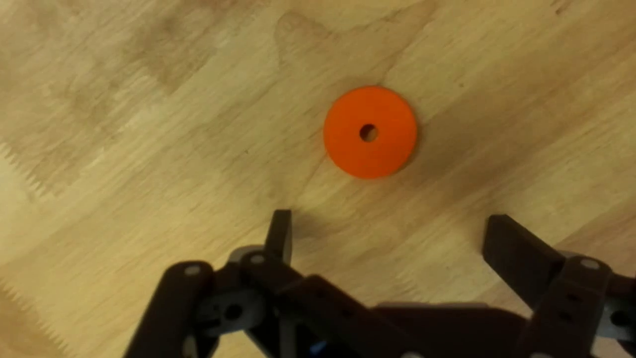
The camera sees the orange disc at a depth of 6 inches.
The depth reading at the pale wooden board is 6 inches.
